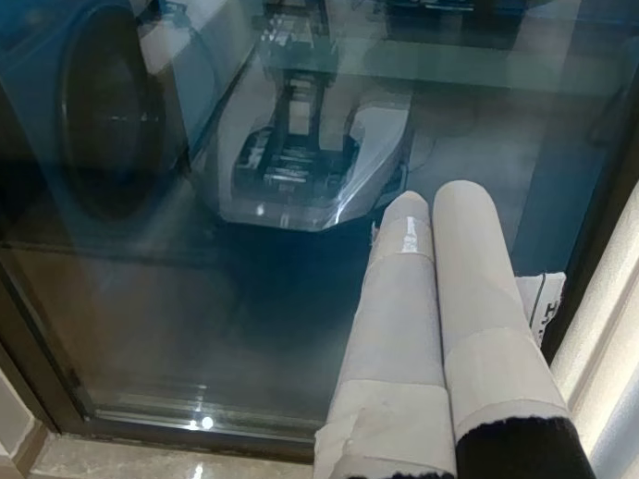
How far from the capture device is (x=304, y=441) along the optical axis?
4.043ft

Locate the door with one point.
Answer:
[65,303]

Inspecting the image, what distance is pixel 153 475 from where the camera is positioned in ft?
4.188

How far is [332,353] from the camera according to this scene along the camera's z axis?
1.054m

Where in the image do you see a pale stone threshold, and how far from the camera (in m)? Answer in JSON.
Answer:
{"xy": [158, 470], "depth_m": 1.280}

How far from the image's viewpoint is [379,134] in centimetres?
71.3

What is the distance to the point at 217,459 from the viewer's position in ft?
4.186

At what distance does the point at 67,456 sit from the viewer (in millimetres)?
1340

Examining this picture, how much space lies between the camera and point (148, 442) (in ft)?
4.370

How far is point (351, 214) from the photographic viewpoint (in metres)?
0.813
